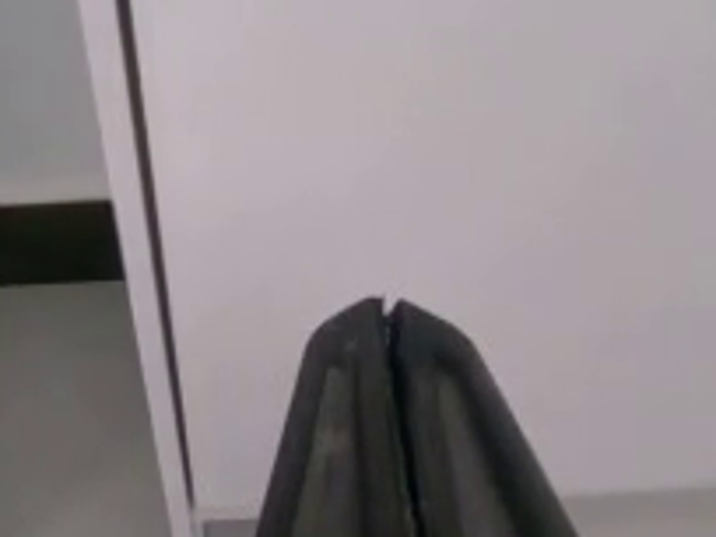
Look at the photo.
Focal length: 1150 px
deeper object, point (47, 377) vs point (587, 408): Point (47, 377)
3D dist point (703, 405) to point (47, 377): 18.0 inches
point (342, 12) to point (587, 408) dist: 10.2 inches
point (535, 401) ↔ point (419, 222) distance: 5.4 inches
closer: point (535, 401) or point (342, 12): Point (342, 12)
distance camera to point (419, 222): 16.8 inches
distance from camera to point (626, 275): 18.2 inches
